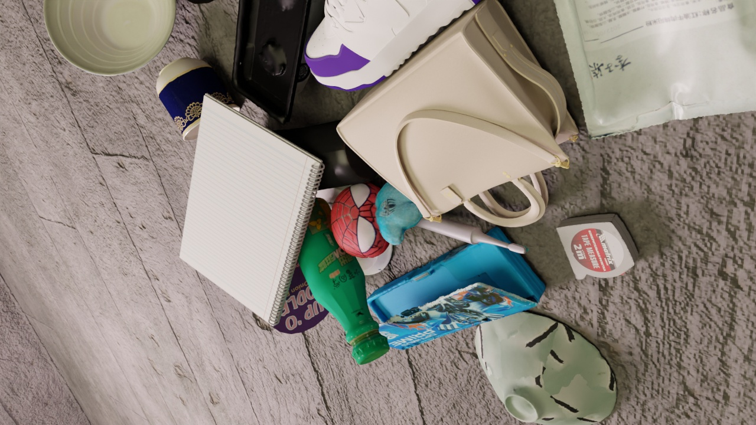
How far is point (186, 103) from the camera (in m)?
0.70
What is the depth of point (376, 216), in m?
0.59
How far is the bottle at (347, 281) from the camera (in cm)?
66.5
